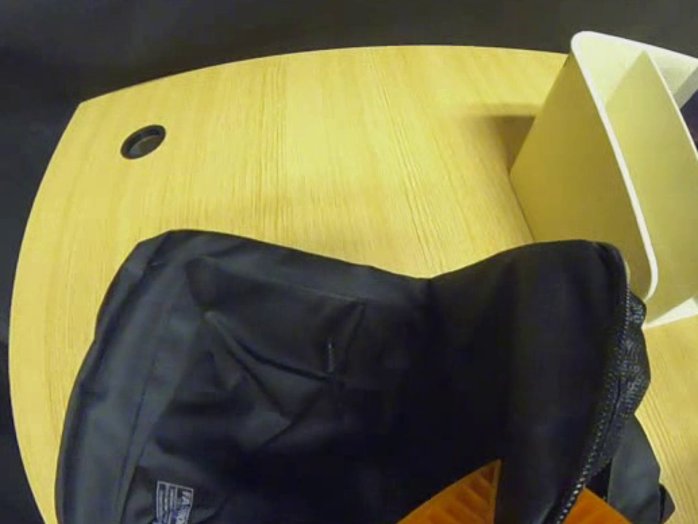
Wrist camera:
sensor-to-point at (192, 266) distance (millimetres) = 284
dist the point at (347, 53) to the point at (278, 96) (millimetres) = 120
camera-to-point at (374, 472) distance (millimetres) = 250
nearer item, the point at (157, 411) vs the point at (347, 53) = point at (157, 411)
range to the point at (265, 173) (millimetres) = 430
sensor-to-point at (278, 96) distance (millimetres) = 488
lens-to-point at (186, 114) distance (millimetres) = 480
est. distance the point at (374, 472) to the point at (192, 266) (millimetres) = 192
